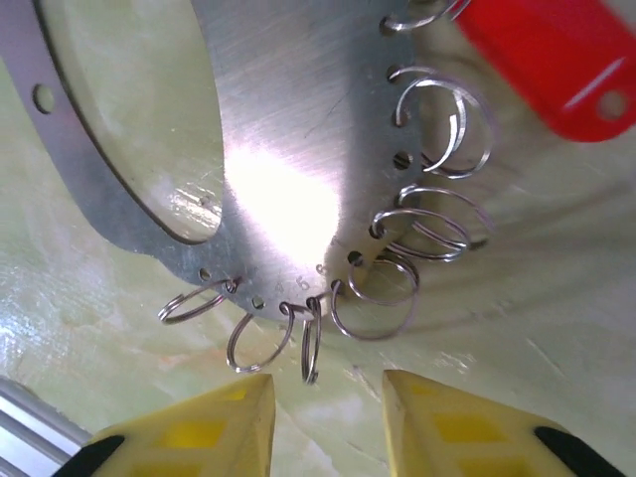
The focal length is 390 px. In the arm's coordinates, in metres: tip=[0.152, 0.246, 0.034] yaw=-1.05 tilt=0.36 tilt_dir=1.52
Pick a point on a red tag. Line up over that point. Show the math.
Red tag: pixel (566, 52)
Going straight down, the gripper lands at: (350, 343)
Gap right in the picture ≈ 0.047 m
Gap up in the picture ≈ 0.074 m
Picture right, in the arm's axes = (cos(yaw), sin(yaw)) = (cos(-1.05), sin(-1.05)) = (0.498, -0.867)
Picture up, in the arm's axes = (-sin(yaw), cos(yaw)) = (0.867, 0.498)
Move = gap right * picture right + gap up * picture up = 0.047 * (0.498, -0.867) + 0.074 * (0.867, 0.498) = (0.088, -0.004) m
New position = tip + move = (0.152, 0.246) + (0.088, -0.004) = (0.240, 0.242) m
Distance to move = sqrt(0.088^2 + (-0.004)^2) = 0.088 m
Lined up before the move (within 0.02 m)? 0.088 >= 0.02, so no
